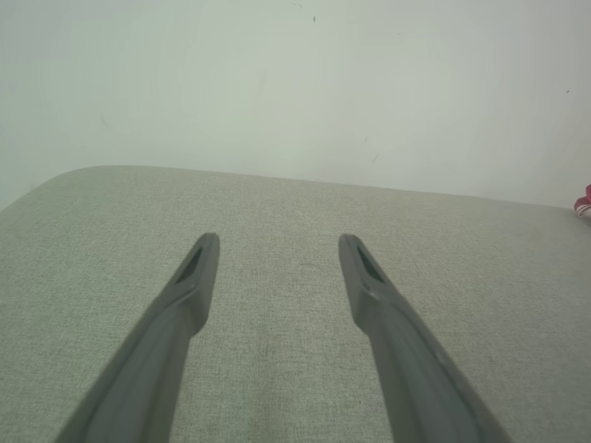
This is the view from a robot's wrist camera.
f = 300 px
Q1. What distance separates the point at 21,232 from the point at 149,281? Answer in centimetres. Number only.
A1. 17.8

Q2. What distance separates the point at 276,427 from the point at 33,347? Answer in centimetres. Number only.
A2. 17.2

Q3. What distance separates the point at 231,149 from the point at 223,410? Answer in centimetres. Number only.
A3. 54.1

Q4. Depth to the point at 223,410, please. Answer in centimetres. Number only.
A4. 18.1

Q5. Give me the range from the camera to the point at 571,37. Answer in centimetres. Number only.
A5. 59.8

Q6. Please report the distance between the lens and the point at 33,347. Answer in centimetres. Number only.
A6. 18.7

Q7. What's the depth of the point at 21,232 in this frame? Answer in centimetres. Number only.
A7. 28.8

